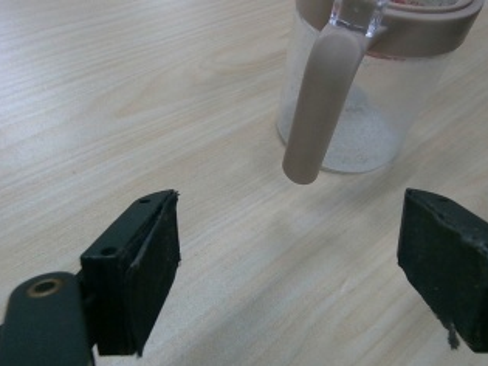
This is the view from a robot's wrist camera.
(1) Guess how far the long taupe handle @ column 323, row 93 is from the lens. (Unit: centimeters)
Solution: ~12 centimeters
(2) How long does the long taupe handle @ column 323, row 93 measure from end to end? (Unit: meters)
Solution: ~0.07 meters
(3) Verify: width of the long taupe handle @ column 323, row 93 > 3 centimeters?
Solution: no
